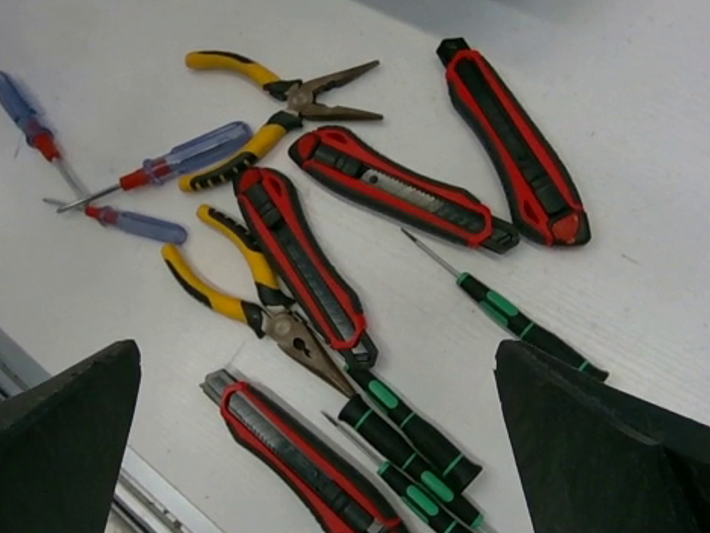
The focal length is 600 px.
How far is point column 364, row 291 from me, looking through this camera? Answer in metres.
0.377 metres or so.
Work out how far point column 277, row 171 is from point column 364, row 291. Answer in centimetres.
Around 9.9 centimetres, point to point.
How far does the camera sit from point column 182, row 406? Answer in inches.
15.1 inches or so.
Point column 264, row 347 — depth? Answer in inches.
Depth: 15.0 inches.
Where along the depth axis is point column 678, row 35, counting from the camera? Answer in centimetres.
37.4 centimetres, roughly.
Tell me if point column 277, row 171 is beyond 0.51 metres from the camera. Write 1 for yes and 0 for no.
0
